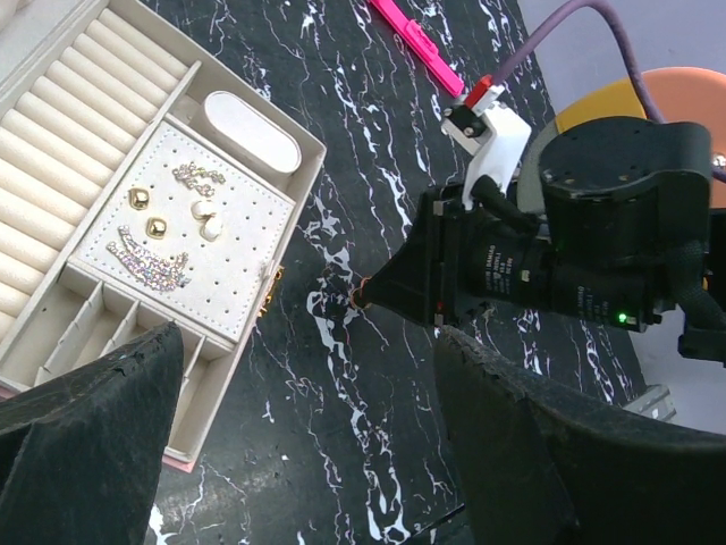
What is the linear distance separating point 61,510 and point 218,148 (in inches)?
10.03

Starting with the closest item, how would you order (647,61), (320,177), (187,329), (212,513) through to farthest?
(187,329) → (212,513) → (320,177) → (647,61)

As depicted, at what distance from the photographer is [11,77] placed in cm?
23.0

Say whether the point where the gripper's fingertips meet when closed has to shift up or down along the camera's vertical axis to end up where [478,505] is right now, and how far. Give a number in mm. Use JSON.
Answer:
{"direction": "down", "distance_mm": 33}

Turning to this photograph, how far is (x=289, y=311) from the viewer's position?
0.390m

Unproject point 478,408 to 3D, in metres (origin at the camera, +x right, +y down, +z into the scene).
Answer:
(0.025, 0.030, 0.112)

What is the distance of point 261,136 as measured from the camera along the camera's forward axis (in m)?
0.311

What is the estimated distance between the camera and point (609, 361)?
69.3 centimetres

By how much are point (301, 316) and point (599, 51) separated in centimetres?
65.3

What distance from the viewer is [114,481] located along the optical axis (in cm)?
9.2

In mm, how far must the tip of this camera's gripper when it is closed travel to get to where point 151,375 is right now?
49

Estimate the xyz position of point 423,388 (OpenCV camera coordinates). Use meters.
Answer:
(0.055, 0.108, 0.461)

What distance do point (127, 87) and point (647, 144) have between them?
277 mm

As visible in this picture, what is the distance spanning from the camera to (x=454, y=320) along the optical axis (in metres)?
0.343

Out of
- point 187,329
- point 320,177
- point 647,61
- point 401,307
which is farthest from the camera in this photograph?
point 647,61

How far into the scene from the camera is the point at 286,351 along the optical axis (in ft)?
1.244

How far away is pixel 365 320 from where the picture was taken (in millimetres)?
437

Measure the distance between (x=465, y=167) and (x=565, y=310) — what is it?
330mm

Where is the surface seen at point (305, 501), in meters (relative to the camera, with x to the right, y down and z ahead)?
(-0.042, 0.169, 0.357)

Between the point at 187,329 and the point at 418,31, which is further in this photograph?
the point at 418,31

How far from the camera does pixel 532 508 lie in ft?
0.279

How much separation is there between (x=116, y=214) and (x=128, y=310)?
52 millimetres

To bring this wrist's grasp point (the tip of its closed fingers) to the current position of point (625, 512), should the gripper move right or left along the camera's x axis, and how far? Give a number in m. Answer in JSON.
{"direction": "right", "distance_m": 0.049}

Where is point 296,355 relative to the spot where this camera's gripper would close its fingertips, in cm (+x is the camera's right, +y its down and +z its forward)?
(-3.5, 4.6, 23.5)

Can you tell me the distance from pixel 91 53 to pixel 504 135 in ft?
0.829

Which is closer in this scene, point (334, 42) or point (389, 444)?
point (389, 444)

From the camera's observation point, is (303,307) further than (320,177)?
No
